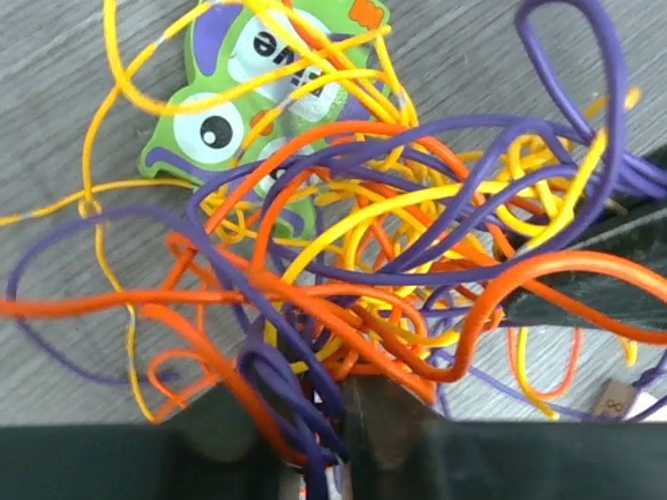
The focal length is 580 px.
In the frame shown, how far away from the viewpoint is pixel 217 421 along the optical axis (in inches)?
3.19

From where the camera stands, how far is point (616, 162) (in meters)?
0.091

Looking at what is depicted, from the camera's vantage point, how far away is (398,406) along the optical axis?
0.289 feet

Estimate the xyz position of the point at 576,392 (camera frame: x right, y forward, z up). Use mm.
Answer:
(92, 220, -54)

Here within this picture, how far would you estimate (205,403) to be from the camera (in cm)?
8.9

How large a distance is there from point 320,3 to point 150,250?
81mm

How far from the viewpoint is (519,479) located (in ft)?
0.105

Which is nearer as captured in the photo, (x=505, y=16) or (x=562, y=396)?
(x=505, y=16)

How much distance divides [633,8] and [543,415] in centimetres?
15.0

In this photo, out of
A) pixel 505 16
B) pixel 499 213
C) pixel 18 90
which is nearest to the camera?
pixel 499 213

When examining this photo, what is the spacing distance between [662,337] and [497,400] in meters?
0.108

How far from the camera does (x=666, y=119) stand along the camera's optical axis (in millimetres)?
219

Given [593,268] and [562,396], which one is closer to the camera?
[593,268]

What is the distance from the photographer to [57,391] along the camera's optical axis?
16.0 cm

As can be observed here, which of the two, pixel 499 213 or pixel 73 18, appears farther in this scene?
pixel 73 18

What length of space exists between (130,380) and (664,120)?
0.209 m

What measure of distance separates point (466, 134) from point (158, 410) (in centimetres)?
12.9

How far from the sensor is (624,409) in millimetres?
216

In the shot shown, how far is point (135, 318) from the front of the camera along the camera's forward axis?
0.538 feet

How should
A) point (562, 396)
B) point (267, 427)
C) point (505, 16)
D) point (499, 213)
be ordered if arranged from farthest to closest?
point (562, 396) → point (505, 16) → point (499, 213) → point (267, 427)

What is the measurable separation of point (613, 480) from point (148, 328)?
151 mm

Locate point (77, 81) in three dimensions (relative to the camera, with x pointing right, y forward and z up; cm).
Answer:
(-6.7, 15.2, 4.4)

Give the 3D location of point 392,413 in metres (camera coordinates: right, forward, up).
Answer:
(0.009, 0.085, -0.024)
